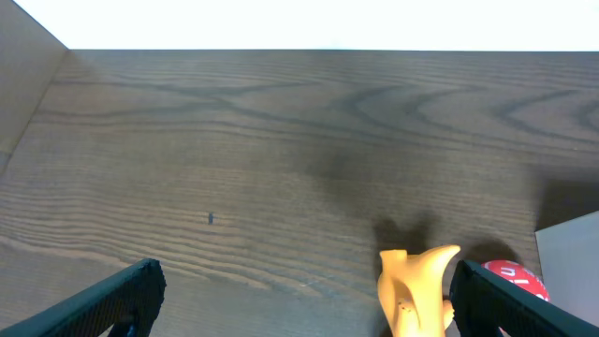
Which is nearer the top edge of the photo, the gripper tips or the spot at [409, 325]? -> The gripper tips.
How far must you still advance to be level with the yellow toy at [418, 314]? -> About 10.9 centimetres.
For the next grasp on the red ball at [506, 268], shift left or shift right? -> Right.
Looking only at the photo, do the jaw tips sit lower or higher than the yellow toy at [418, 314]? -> Higher.
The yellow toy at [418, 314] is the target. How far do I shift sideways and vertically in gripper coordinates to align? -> Right: 10.2 centimetres, down: 15.6 centimetres.
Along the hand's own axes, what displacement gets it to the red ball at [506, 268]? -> Right: 18.7 centimetres, down: 13.0 centimetres, forward: 13.6 centimetres.
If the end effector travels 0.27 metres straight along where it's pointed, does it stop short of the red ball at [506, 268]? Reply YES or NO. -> NO.
